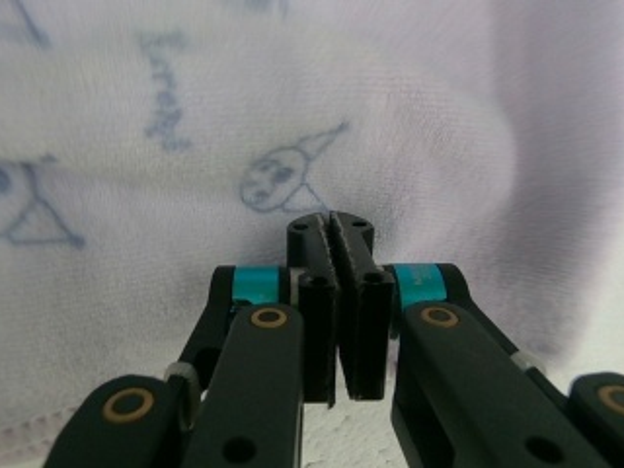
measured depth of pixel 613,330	129 millimetres
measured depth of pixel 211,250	115 millimetres
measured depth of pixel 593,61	115 millimetres
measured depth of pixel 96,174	108 millimetres
